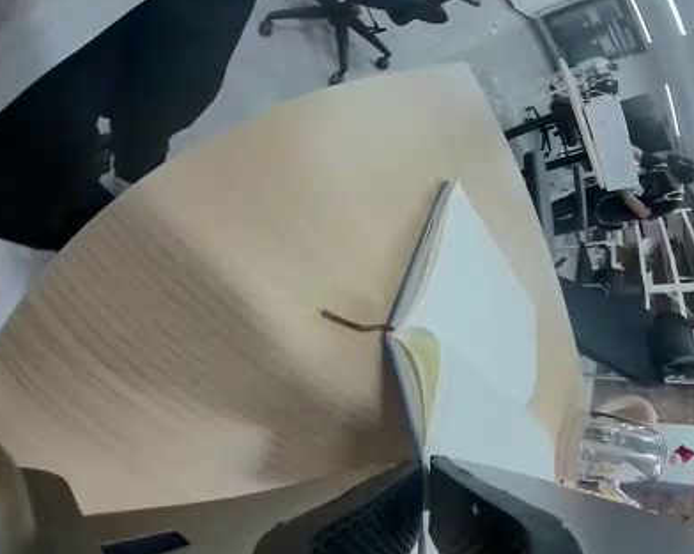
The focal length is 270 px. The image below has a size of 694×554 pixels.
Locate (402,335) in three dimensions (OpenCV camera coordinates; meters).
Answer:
(0.033, 0.035, 0.155)

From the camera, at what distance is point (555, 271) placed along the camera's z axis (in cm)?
36.5

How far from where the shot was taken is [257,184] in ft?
0.45

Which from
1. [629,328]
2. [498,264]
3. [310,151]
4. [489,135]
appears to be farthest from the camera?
[629,328]

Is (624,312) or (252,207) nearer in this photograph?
(252,207)

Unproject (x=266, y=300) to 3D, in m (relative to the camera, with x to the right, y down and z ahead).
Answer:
(-0.038, 0.010, 0.130)

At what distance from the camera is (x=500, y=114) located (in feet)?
7.16

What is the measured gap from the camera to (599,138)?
121.4cm

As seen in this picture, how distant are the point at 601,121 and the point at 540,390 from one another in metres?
2.01

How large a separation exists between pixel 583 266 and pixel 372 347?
285.1cm

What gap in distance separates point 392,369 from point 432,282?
0.225ft

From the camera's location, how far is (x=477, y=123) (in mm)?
273

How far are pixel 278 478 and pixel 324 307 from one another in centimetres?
9.1

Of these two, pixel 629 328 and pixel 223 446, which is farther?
pixel 629 328

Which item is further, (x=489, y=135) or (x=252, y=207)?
(x=489, y=135)

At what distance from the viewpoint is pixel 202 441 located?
4.02 inches

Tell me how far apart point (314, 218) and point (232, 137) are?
0.06 metres

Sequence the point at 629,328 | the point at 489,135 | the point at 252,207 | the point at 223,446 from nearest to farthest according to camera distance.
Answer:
the point at 223,446 < the point at 252,207 < the point at 489,135 < the point at 629,328

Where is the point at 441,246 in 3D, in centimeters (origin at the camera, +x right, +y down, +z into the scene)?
(7.0, -2.4, 19.5)

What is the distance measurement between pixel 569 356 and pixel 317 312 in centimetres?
51.0

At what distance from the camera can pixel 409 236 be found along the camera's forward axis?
0.19 m

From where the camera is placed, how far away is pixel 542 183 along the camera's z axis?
1.396 feet

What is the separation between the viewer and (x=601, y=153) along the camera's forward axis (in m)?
1.24
